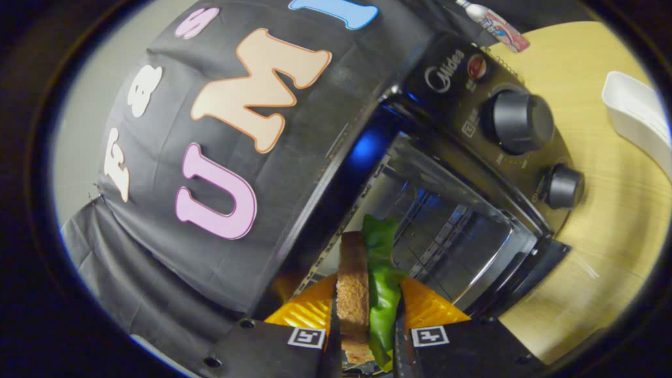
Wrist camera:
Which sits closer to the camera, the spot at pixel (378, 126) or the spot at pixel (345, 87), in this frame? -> The spot at pixel (378, 126), by the look of it.
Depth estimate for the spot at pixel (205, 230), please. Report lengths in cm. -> I'd estimate 60.1 centimetres.
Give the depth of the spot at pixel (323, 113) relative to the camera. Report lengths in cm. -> Close to 52.8 centimetres.
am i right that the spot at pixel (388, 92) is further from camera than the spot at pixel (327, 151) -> no
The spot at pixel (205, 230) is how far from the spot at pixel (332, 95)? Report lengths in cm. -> Roughly 61.4 centimetres.
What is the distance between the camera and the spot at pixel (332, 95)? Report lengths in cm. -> It's about 51.6 centimetres away.
